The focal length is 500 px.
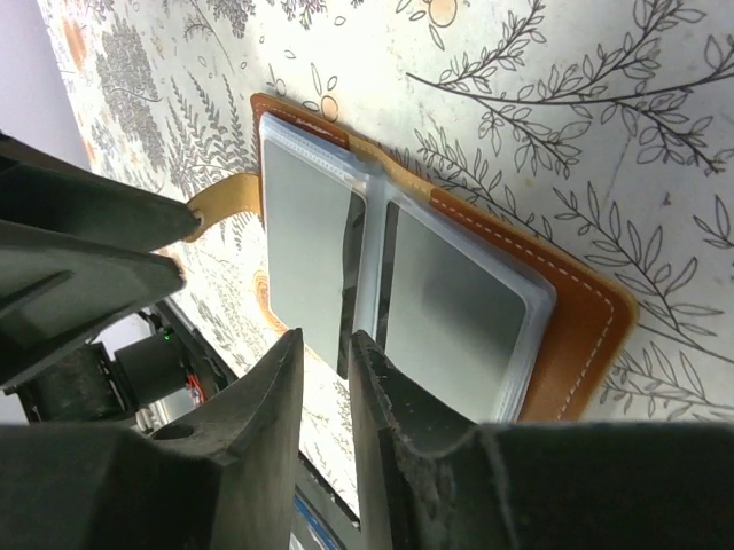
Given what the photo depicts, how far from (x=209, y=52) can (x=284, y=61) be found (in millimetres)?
68

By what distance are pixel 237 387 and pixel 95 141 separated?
526mm

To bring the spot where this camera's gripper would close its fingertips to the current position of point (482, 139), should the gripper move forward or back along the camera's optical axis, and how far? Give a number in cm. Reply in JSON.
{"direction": "back", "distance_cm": 2.3}

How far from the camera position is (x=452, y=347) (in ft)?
0.48

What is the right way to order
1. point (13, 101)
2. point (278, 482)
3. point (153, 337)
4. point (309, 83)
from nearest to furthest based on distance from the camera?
1. point (278, 482)
2. point (309, 83)
3. point (153, 337)
4. point (13, 101)

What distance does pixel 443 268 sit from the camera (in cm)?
14.0

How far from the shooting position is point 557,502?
30mm

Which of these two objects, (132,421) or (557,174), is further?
(132,421)

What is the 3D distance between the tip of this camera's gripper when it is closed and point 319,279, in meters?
0.05

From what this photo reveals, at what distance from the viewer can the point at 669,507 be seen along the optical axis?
3.1 centimetres

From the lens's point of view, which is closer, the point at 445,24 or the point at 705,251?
the point at 705,251

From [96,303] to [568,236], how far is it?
0.484 ft

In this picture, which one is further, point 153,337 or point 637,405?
point 153,337

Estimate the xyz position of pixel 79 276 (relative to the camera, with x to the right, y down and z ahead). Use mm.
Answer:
(-95, 1, 156)

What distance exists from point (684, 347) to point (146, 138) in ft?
1.18

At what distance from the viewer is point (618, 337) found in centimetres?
11.2

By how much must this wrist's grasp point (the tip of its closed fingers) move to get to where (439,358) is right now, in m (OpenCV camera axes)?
(0.034, 0.005, 0.004)

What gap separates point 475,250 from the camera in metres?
0.13

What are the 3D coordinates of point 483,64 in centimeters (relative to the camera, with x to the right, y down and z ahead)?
(2.7, -4.9, 11.8)

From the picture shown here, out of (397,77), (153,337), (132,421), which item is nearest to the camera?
(397,77)

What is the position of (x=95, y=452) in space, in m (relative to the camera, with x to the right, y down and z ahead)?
(-0.018, 0.011, 0.030)

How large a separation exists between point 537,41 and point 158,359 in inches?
17.57

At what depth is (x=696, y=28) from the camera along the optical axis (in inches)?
3.35

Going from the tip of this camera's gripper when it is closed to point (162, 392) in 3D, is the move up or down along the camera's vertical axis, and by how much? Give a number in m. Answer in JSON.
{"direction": "down", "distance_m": 0.095}

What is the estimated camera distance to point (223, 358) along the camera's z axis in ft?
1.33

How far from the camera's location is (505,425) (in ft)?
0.11

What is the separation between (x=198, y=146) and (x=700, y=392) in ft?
0.84
